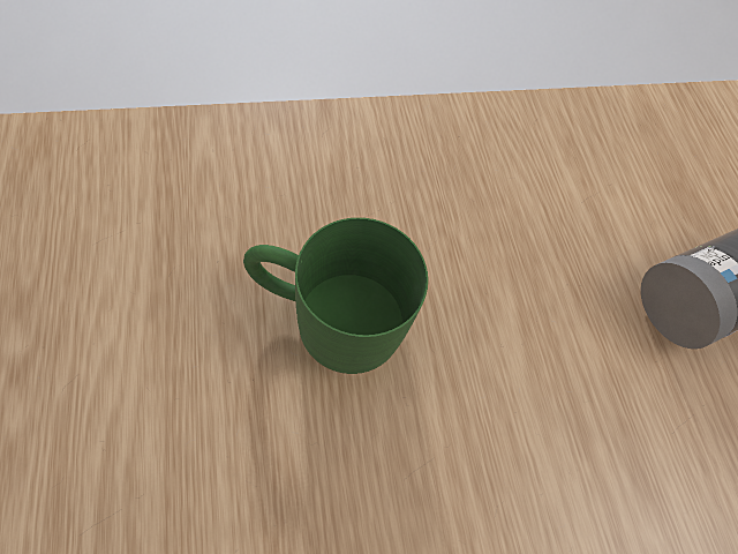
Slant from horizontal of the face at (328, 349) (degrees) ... 88 deg
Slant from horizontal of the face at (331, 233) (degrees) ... 90 deg
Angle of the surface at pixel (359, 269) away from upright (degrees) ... 4 deg
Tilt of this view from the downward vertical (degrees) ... 28 deg
